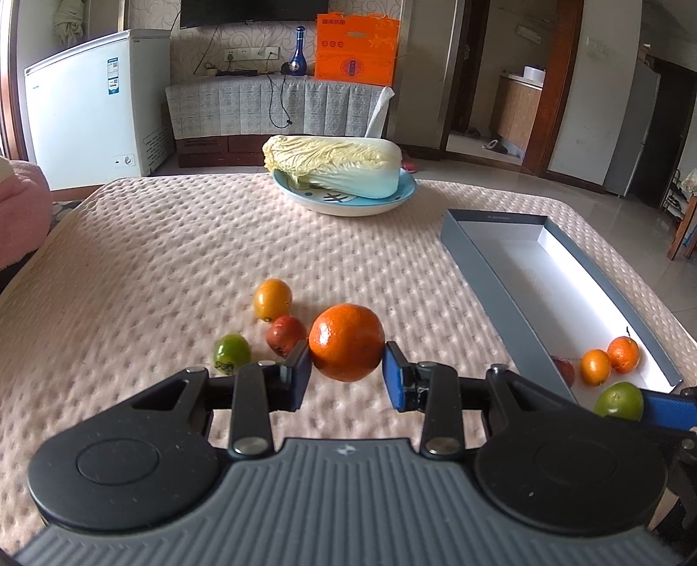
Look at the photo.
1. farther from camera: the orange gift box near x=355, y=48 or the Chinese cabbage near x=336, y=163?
the orange gift box
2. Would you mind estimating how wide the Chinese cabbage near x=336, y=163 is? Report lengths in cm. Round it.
7 cm
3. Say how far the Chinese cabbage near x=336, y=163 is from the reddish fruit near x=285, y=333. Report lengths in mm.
263 mm
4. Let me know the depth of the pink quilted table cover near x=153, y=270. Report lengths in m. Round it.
0.30 m
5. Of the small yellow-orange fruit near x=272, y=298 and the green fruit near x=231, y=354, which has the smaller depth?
the green fruit
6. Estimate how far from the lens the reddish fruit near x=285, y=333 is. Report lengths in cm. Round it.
22 cm
